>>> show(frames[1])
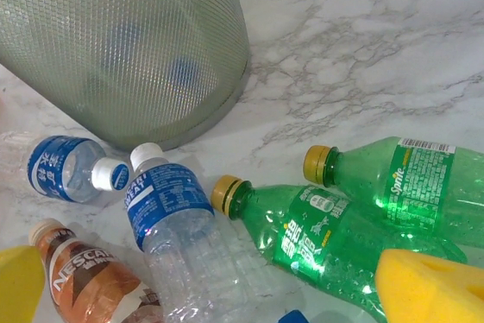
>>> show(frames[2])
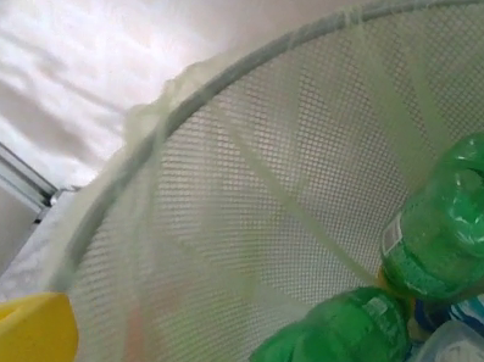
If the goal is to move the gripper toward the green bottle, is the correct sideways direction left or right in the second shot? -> right
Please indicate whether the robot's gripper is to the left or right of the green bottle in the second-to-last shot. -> left
